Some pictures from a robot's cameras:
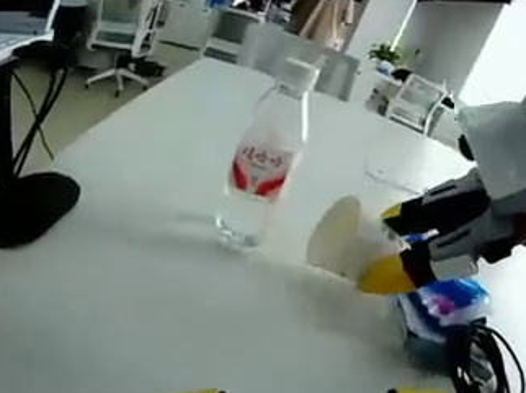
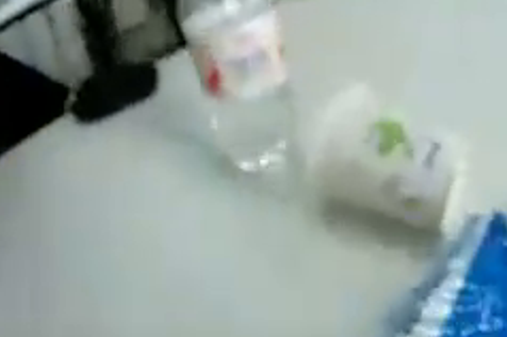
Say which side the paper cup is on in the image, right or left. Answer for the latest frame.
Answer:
right
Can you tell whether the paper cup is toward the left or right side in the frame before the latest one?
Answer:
right
